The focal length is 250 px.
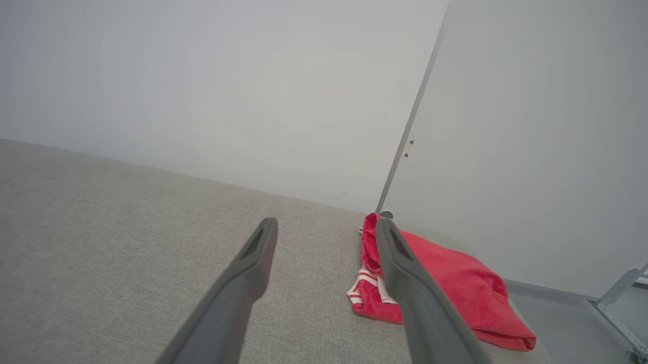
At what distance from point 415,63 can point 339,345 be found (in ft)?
1.88

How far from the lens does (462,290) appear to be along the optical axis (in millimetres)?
281

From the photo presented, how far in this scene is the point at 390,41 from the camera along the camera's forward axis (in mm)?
528

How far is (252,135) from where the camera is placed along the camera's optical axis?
2.058 feet

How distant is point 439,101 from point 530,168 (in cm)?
34.7

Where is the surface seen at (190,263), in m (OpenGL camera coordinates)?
(-0.146, -0.068, -0.272)

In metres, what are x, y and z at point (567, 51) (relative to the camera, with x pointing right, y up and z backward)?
(0.594, 0.364, -0.570)

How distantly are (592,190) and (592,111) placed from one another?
251 mm

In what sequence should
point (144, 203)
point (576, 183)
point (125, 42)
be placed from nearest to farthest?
point (144, 203)
point (125, 42)
point (576, 183)

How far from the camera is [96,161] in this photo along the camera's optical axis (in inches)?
17.65

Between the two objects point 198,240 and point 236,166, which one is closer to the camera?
point 198,240

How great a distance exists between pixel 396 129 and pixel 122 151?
722 mm

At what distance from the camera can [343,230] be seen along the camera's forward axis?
0.41m

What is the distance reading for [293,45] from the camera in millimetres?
538

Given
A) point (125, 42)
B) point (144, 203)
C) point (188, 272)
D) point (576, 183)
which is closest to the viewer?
point (188, 272)

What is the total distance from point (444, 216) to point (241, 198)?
2.079ft

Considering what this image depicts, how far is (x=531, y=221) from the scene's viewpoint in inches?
30.45

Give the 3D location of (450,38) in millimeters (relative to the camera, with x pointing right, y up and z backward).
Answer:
(296, 379, -567)

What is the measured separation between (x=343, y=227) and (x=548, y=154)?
2.236ft

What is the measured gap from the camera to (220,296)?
0.07 meters

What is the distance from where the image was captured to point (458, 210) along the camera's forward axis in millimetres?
768

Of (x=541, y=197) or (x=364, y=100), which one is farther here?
(x=541, y=197)

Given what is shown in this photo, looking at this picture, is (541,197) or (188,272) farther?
(541,197)
